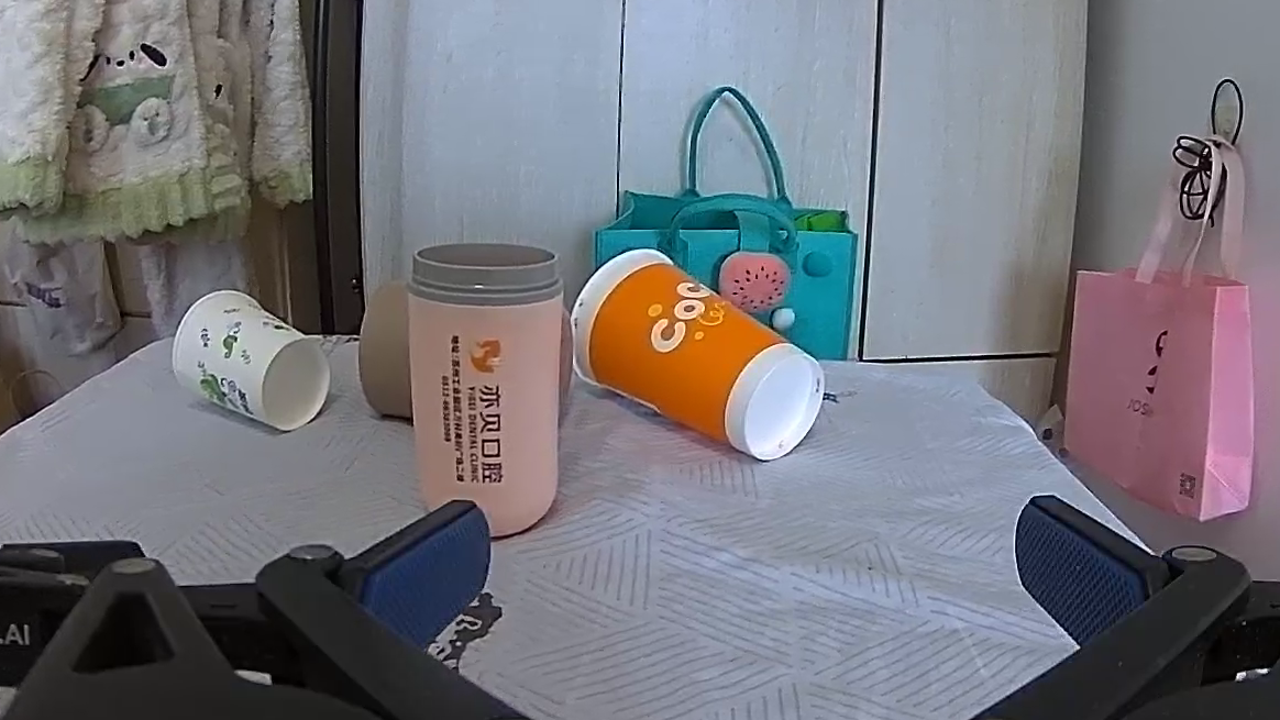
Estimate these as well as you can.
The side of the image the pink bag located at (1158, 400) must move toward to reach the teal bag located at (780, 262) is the left.
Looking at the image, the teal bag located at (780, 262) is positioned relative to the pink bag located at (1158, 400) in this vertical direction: up.
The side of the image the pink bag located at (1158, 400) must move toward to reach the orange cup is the left.
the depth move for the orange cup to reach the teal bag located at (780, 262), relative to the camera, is farther
